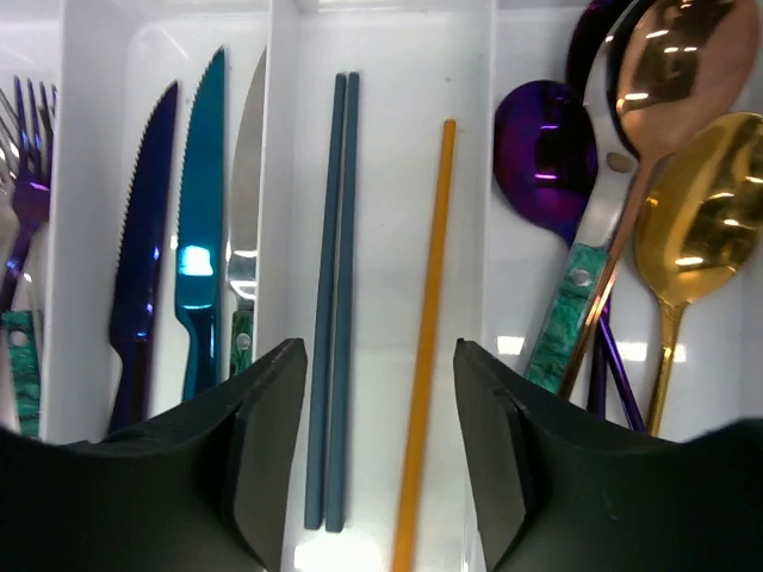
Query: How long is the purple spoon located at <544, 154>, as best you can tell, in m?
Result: 0.054 meters
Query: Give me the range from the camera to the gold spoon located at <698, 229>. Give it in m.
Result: 0.157 meters
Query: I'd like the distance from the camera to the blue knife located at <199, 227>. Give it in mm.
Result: 199 millimeters
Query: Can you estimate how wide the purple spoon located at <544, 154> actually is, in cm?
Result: 3.6 centimeters
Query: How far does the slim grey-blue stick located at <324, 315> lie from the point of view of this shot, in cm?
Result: 19.2 centimeters
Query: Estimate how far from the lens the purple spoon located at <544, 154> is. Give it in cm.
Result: 16.8 centimeters
